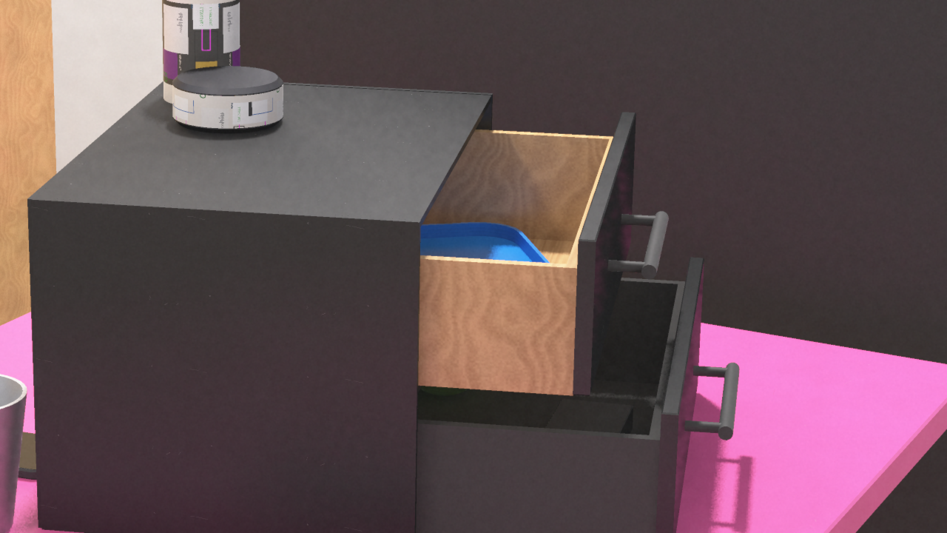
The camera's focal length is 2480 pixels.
Work out how far the point at (410,451) is from the camera's viewpoint. Answer in feet.
Answer:
5.6
Pick the farther one: the point at (62,466) or the point at (460,203).
Answer:
point at (460,203)
depth check: the point at (634,235) vs the point at (285,247), which is farther
Answer:
point at (634,235)
Looking at this photo, what's the depth of the can located at (228,99), in feet?
Answer:
6.1
What distance separates the point at (598,451) from the camera, in feet?
Answer:
5.6
What's the range from the camera to the point at (334,220), in feet?
Answer:
5.5
Report the point-to-point distance between the can located at (228,99) and the point at (634,235). Answer in feet.
Answer:
1.9
